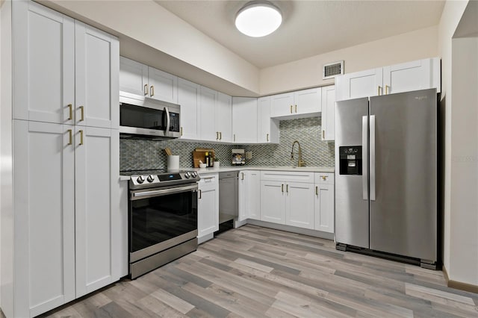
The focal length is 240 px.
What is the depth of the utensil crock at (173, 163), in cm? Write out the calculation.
Opposite edges: (173, 154), (173, 171)
Physical size ≈ 22.2 cm
Size in pixels = 171 - 154 = 17 px
Depth = focal length * physical size / size in pixels = 240 * 22.2 / 17 = 313.4 cm
